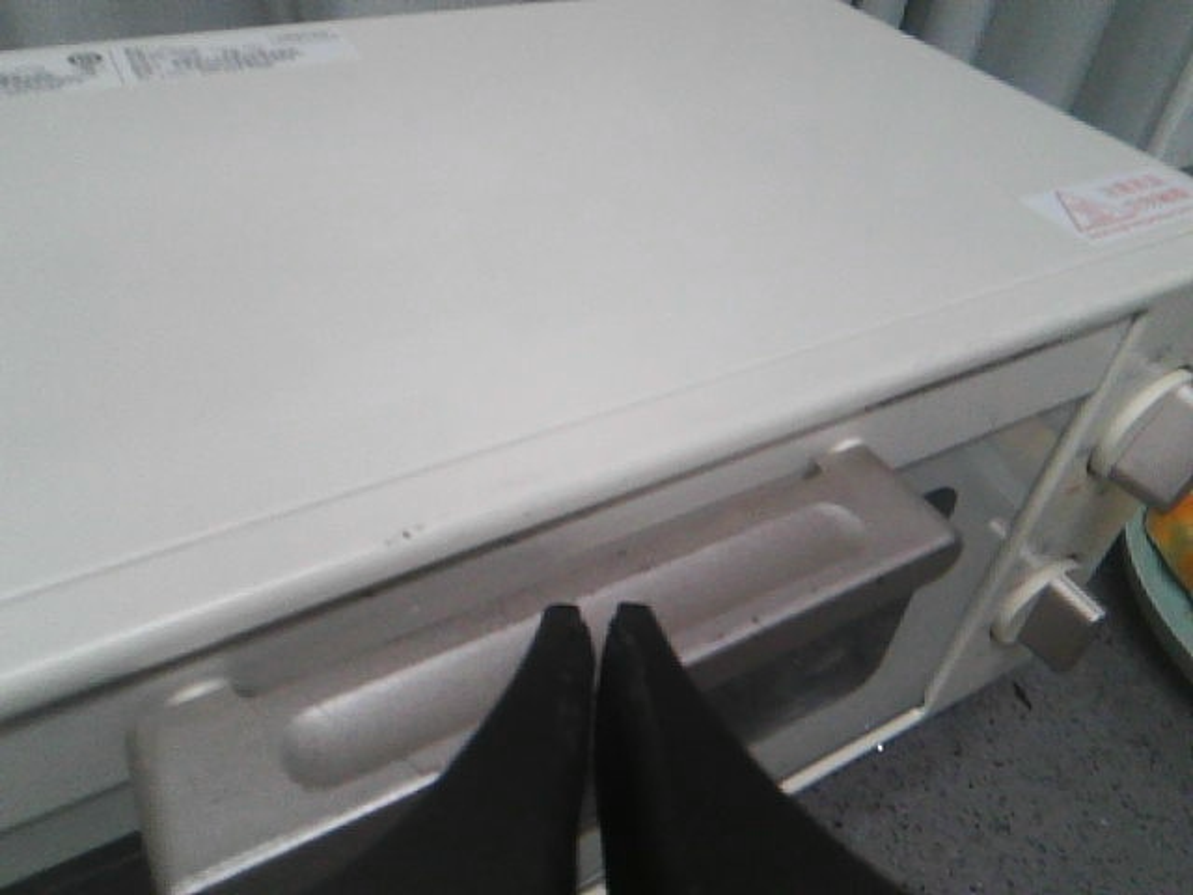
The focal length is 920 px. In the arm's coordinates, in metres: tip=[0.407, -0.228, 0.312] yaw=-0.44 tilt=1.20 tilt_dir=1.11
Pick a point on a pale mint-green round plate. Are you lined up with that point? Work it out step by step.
Pale mint-green round plate: at (1162, 595)
Going straight down, the gripper lands at: (594, 671)
Error right in the picture ≈ 0.253 m
Error up in the picture ≈ 0.172 m
Picture right, in the arm's axes = (cos(yaw), sin(yaw)) = (cos(-0.44), sin(-0.44)) = (0.905, -0.426)
Picture up, in the arm's axes = (-sin(yaw), cos(yaw)) = (0.426, 0.905)
Move = error right × picture right + error up × picture up = 0.253 × (0.905, -0.426) + 0.172 × (0.426, 0.905) = (0.302, 0.048) m
Goal = tip + move = (0.407, -0.228) + (0.302, 0.048) = (0.709, -0.180) m
Distance to move = √(0.302² + 0.048²) = 0.306 m
Lined up (within 0.02 m)? 0.306 ≥ 0.02, so no
